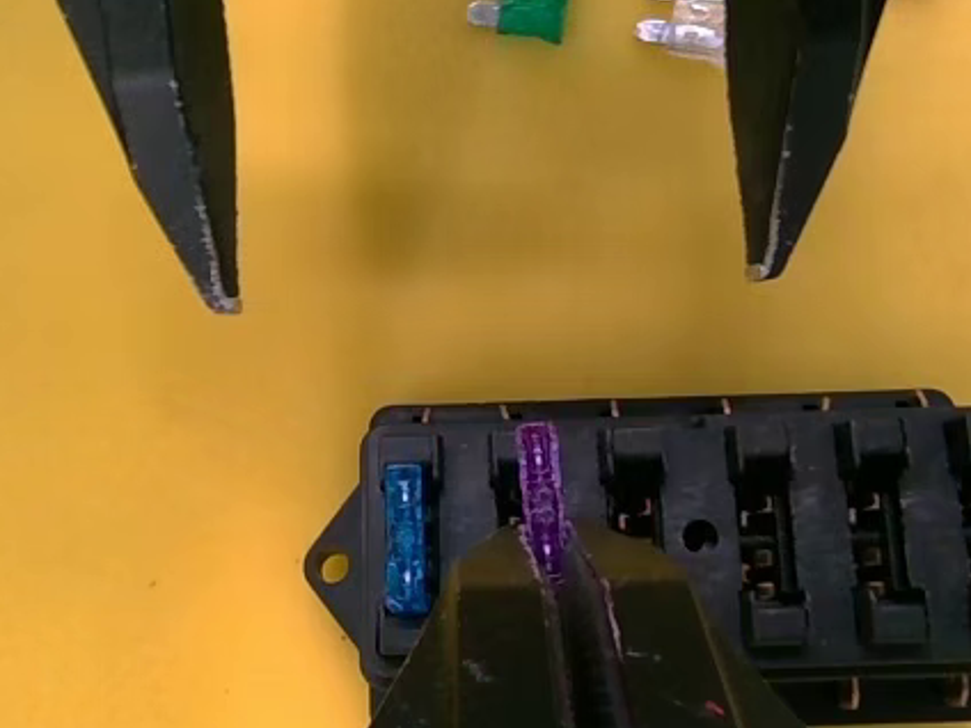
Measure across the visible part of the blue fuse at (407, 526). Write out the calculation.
True size ≈ 2.0 cm
Opposite edges: (406, 465), (409, 616)
Size in the image = √((409 - 406)² + (616 - 465)²) = 151 px
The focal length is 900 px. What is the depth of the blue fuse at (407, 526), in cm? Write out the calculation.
Depth = focal length × true size / size in the image = 900 × 2.0 / 151 = 11.9 cm
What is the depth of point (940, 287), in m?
0.15
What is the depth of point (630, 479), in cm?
12.3
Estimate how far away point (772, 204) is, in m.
0.11
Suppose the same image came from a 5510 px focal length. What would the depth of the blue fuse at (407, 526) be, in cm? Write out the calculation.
Depth = focal length × true size / size in the image = 5510 × 2.0 / 151 = 73.0 cm
